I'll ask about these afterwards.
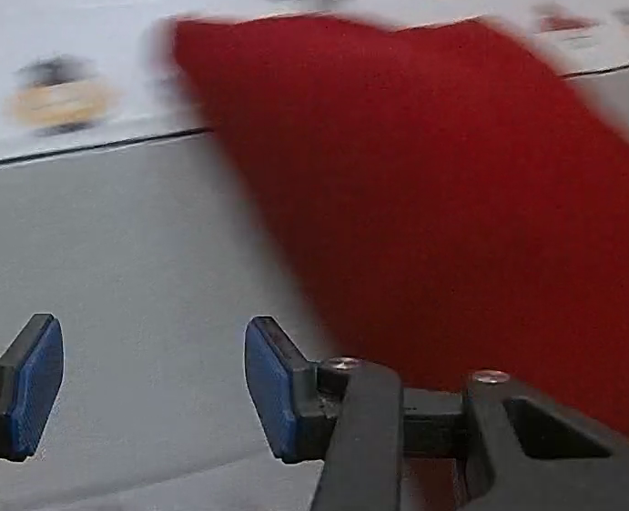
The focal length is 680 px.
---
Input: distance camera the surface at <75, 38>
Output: 43.4 centimetres, roughly.
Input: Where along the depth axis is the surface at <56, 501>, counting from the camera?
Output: Estimated at 25.3 centimetres.
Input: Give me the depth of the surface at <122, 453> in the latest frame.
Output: Around 27.7 centimetres.
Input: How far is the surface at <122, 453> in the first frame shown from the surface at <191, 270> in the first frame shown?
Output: Close to 10.5 centimetres.
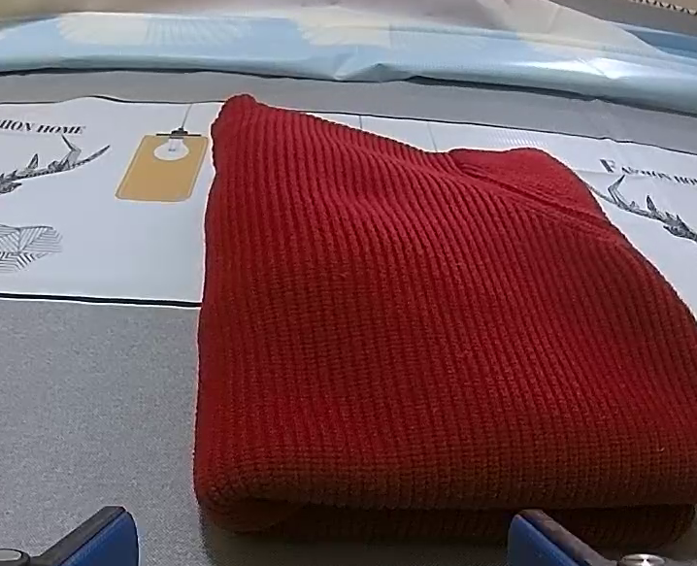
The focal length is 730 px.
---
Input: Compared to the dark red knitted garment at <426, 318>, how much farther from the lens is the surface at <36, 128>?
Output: The surface at <36, 128> sits 31.4 centimetres further back.
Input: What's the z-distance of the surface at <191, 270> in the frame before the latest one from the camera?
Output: I'd say 34.3 centimetres.
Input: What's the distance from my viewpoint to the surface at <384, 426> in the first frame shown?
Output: It's about 9.0 centimetres away.
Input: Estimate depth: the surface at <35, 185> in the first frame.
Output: I'd estimate 34.9 centimetres.
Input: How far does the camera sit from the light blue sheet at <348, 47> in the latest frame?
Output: Roughly 81.6 centimetres from the viewpoint.
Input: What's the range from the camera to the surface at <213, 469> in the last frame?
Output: The depth is 26.7 centimetres.
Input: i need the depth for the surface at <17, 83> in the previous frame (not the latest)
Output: I'd say 39.4 centimetres.
